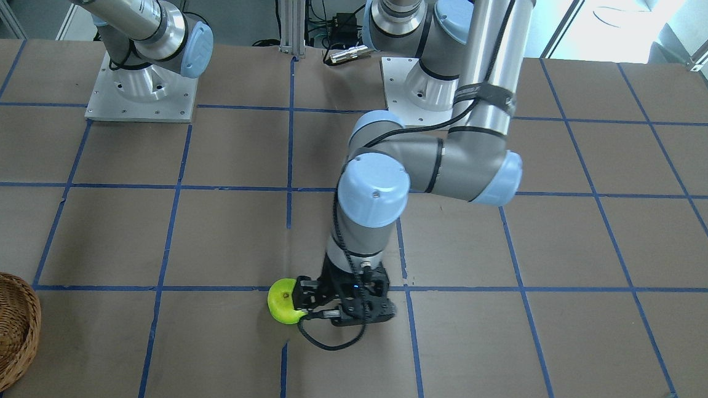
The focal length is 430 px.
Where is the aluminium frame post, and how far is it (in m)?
(292, 12), 1.088 m
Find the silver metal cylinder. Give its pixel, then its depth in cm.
(351, 53), 117.8 cm
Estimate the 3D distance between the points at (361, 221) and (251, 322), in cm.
42.2
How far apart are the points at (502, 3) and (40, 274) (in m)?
0.914
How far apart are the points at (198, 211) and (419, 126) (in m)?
0.575
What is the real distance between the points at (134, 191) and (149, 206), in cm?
5.2
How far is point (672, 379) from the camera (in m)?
0.800
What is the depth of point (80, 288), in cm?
83.4
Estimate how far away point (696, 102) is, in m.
1.170
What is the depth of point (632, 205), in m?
0.991
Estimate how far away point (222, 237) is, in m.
0.904
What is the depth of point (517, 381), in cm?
78.6
